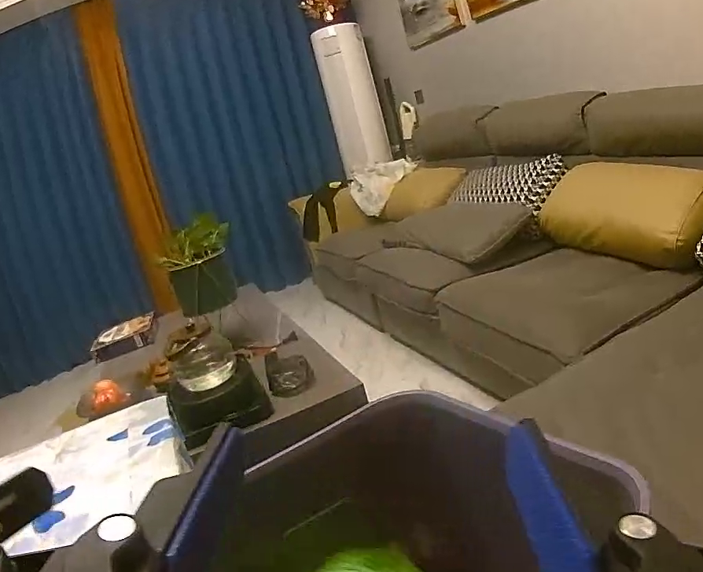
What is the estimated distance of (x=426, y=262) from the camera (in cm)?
177.0

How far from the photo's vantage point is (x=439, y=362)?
5.716 feet

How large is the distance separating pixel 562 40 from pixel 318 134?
1981 mm

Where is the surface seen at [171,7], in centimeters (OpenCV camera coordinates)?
(-126.7, -194.9, 283.1)

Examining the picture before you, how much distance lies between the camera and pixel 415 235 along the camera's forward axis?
1.918 meters

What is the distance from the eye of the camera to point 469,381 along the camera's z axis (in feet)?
5.185

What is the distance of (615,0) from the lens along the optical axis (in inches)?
57.46

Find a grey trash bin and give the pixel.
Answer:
(629, 481)

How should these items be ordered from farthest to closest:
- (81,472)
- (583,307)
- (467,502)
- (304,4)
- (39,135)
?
(304,4) > (39,135) > (583,307) > (81,472) > (467,502)

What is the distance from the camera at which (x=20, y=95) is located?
253.4cm

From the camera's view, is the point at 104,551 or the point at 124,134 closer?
the point at 104,551

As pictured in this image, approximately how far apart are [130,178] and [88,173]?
0.303 m

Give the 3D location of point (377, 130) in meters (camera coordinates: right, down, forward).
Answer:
(0.167, -1.058, 3.191)

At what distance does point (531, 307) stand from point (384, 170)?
1.643 meters

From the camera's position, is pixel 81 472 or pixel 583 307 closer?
pixel 81 472

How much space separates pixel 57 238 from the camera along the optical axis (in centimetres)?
281.6

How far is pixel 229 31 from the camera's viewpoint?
3.022 m

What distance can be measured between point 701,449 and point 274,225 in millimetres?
3120
